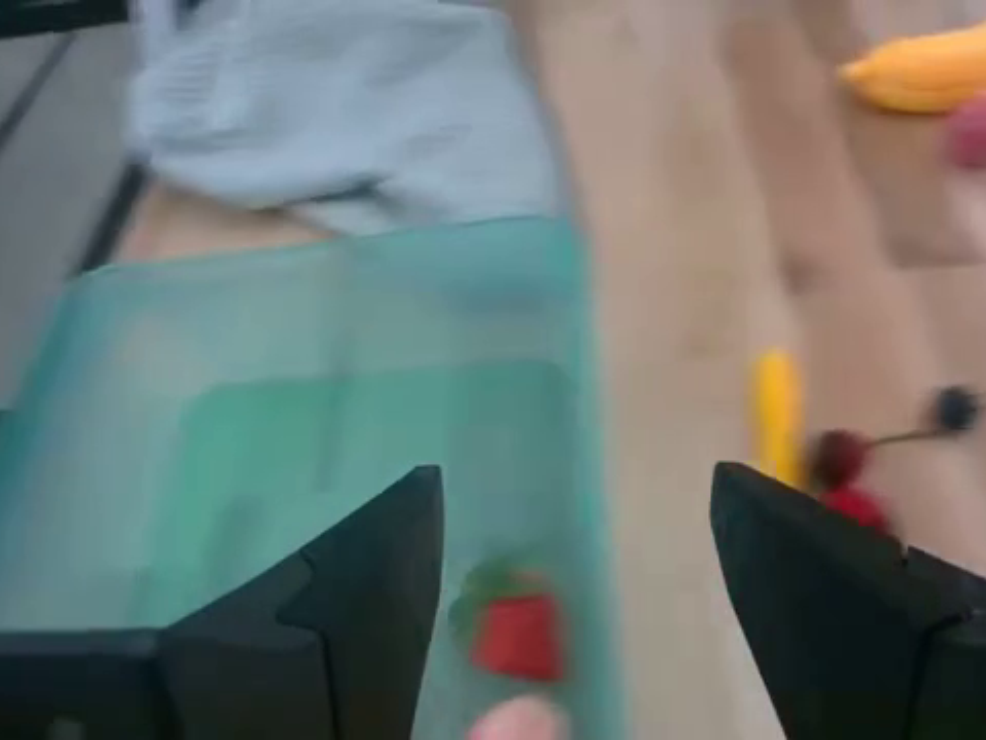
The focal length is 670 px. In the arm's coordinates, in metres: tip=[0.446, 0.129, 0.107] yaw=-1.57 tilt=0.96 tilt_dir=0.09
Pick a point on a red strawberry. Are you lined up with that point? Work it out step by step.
Red strawberry: at (518, 634)
Spot straight below the gripper: (596, 647)
Error right in the picture ≈ -0.021 m
Error up in the picture ≈ -0.001 m
Picture right, in the arm's axes = (cos(yaw), sin(yaw)) = (cos(-1.57), sin(-1.57)) = (0.001, -1.000)
Picture up, in the arm's axes = (-sin(yaw), cos(yaw)) = (1.000, 0.001)
Move = error right · picture right + error up · picture up = -0.021 · (0.001, -1.000) + (-0.001) · (1.000, 0.001) = (-0.001, 0.021) m
Target = tip + move = (0.446, 0.129) + (-0.001, 0.021) = (0.445, 0.150) m
Length of the move = √((-0.001)² + 0.021²) = 0.021 m
Lined up (within 0.02 m)? 0.021 ≥ 0.02, so no
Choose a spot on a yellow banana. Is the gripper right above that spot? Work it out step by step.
Yellow banana: at (956, 60)
Spot straight below the gripper: (596, 647)
Error right in the picture ≈ 0.176 m
Error up in the picture ≈ 0.235 m
Picture right, in the arm's axes = (cos(yaw), sin(yaw)) = (cos(-1.57), sin(-1.57)) = (0.001, -1.000)
Picture up, in the arm's axes = (-sin(yaw), cos(yaw)) = (1.000, 0.001)
Move = error right · picture right + error up · picture up = 0.176 · (0.001, -1.000) + 0.235 · (1.000, 0.001) = (0.235, -0.176) m
Target = tip + move = (0.446, 0.129) + (0.235, -0.176) = (0.681, -0.047) m
Length of the move = √(0.235² + (-0.176)²) = 0.294 m
Lined up (within 0.02 m)? 0.294 ≥ 0.02, so no
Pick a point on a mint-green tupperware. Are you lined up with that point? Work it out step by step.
Mint-green tupperware: at (247, 414)
Spot straight below the gripper: (596, 647)
Error right in the picture ≈ -0.137 m
Error up in the picture ≈ 0.094 m
Picture right, in the arm's axes = (cos(yaw), sin(yaw)) = (cos(-1.57), sin(-1.57)) = (0.001, -1.000)
Picture up, in the arm's axes = (-sin(yaw), cos(yaw)) = (1.000, 0.001)
Move = error right · picture right + error up · picture up = -0.137 · (0.001, -1.000) + 0.094 · (1.000, 0.001) = (0.094, 0.137) m
Target = tip + move = (0.446, 0.129) + (0.094, 0.137) = (0.540, 0.266) m
Length of the move = √(0.094² + 0.137²) = 0.166 m
Lined up (within 0.02 m)? 0.166 ≥ 0.02, so no
